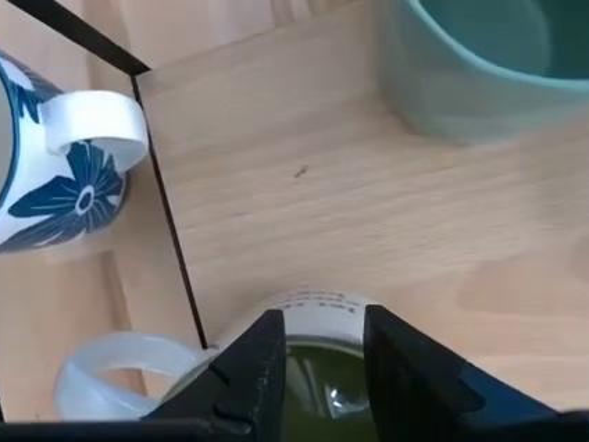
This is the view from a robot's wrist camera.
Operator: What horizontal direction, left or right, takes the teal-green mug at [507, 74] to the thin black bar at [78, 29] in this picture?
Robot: left
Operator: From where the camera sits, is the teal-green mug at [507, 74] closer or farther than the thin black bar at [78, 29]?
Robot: closer
